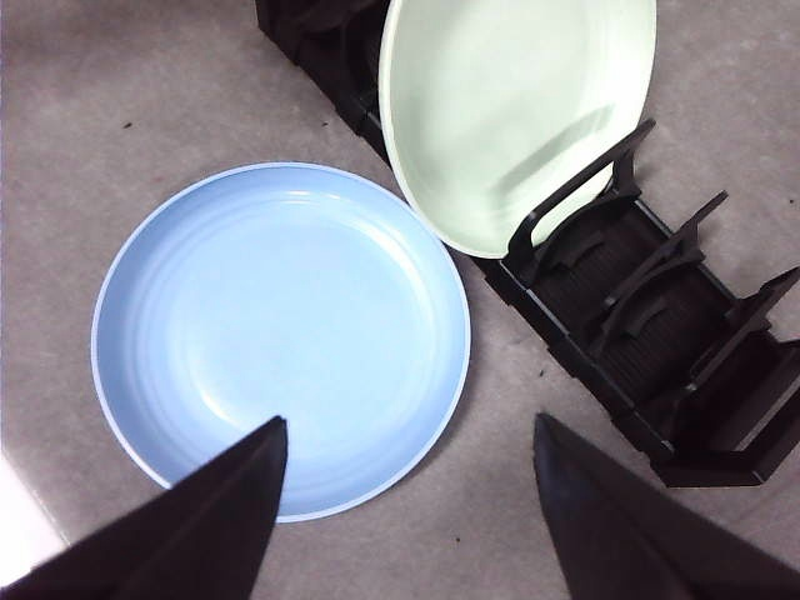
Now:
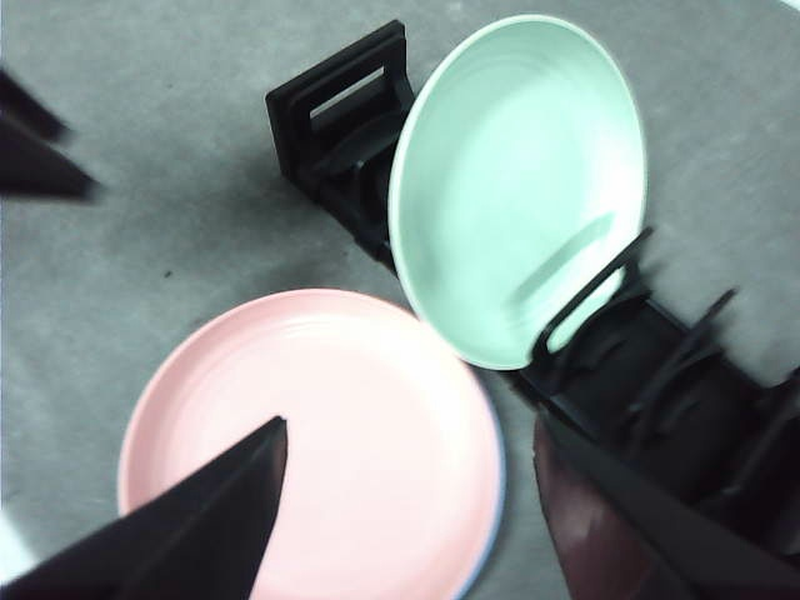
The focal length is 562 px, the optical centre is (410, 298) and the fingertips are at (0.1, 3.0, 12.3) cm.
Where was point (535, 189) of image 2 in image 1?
[535, 69]
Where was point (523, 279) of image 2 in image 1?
[511, 167]
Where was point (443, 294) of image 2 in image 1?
[428, 174]
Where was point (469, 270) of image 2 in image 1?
[457, 151]
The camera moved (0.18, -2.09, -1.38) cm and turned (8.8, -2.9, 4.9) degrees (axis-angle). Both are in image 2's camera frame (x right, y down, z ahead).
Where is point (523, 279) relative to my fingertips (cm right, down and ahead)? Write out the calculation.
Same point in image 1: (511, 167)
Lens distortion: small
Without the rotation = (511, 167) rotated by (-8.8, 2.9, -4.9) degrees = (530, 245)
Shift in y = 245 - 279 = -34 px
Pixels from centre = 245 - 298 = -53 px
Depth = (focal length * move down - pixels from centre * move ahead) / shift = (562 * (-2.09) - (-53) * (-1.38)) / (-34) = (-1174.58 - 73.14) / (-34) = -1247.72 / (-34) = 36.7 cm
Right of the camera = (x - centre x) * depth / focal length = (523 - 410) * 36.7 / 562 = 7.4 cm
Down from the camera = (y - centre y) * depth / focal length = (279 - 298) * 36.7 / 562 = -1.2 cm
Offset = (right, down, depth) - fingertips = (7.4, -1.2, 36.7) - (0.1, 3.0, 12.3) = (7.3, -4.2, 24.4) cm
Is that point where the fingertips would close? no
